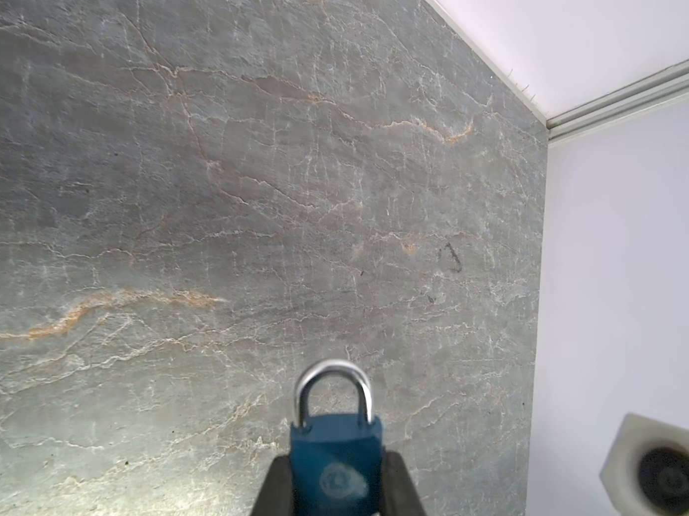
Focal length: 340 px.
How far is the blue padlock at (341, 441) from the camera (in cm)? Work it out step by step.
Real span ≈ 2.4 cm
Opposite edges: (290, 441), (382, 441)
Apparent span = 382 − 290 = 92 px
Depth = focal length × real span / apparent span = 340 × 2.4 / 92 = 8.9 cm
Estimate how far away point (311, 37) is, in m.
0.33
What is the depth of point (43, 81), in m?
0.21
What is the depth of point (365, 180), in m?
0.36
